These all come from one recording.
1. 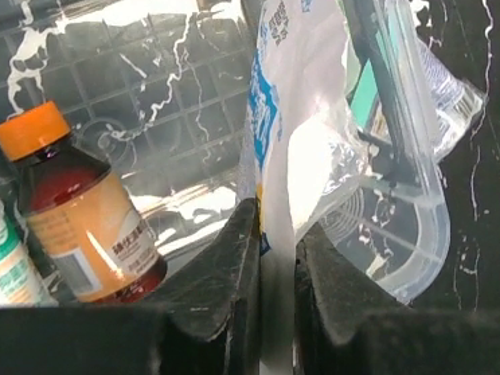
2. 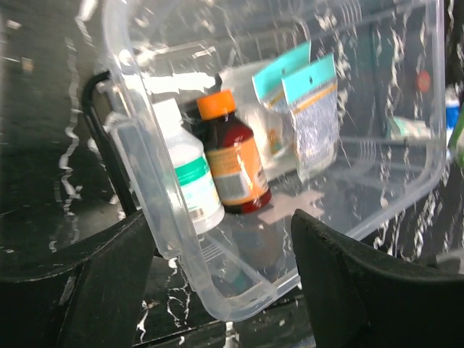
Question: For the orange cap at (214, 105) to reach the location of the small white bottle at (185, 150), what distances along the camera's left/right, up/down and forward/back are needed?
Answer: 2.0 cm left, 3.6 cm down, 1.6 cm back

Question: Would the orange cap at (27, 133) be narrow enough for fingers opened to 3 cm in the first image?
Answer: Yes

